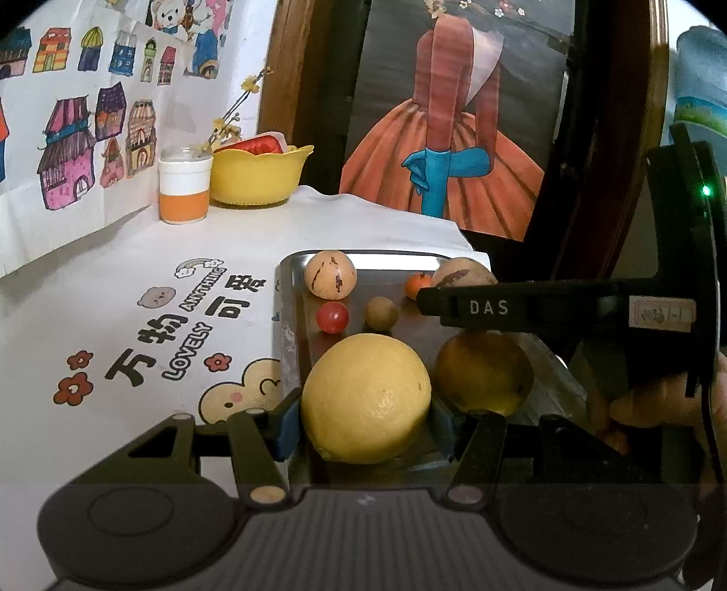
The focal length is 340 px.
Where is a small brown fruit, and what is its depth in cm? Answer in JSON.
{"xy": [381, 312], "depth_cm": 25.7}
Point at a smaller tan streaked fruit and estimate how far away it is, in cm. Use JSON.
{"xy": [330, 274], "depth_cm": 28.0}
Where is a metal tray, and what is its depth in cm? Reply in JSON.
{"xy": [291, 291], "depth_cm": 27.7}
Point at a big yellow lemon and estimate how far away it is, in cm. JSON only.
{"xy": [366, 397], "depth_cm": 11.9}
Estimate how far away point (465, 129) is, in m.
0.793
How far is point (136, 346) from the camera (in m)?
0.198
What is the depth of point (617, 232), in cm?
68.2
